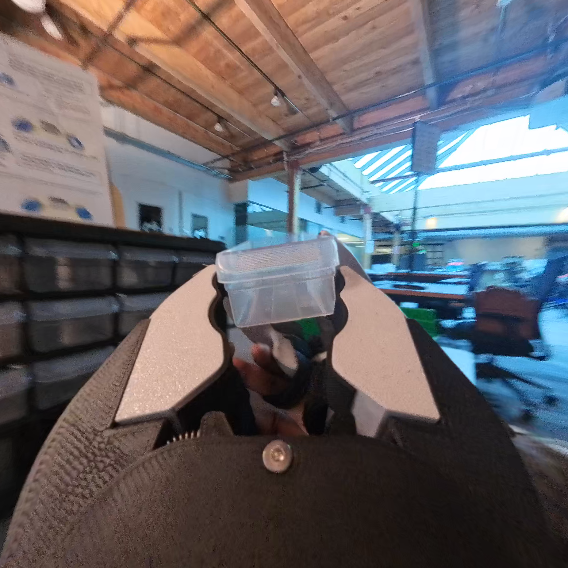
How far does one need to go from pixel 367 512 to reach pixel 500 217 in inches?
234.32

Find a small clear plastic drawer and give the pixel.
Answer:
(279, 288)

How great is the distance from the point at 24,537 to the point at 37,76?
76.0 centimetres

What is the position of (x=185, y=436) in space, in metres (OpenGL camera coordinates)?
(-0.026, -0.041, -0.065)

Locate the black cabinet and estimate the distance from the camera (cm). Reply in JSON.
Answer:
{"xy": [68, 272], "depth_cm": 19.7}

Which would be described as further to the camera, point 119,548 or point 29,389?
point 29,389

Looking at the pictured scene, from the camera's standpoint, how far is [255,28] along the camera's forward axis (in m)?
2.721

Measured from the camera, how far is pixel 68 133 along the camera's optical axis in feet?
1.634

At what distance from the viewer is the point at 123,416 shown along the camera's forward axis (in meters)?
0.059

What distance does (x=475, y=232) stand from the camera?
4.662 metres

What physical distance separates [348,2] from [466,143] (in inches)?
123.08

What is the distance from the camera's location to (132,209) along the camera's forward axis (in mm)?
4392

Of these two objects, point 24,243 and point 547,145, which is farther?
point 547,145

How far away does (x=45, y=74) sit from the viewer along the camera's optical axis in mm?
485

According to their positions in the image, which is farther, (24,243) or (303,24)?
(303,24)

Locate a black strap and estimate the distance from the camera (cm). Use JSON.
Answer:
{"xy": [286, 397], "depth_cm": 18.8}

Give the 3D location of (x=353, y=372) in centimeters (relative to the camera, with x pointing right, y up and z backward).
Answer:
(2.0, -2.5, -7.0)

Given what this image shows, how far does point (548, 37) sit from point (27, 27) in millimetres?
5694

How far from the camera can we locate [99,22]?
7.685 feet

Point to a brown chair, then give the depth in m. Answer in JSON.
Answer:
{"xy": [505, 316], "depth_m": 1.637}

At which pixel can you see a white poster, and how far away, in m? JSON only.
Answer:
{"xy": [43, 135], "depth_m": 0.466}

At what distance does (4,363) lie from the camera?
0.563 feet
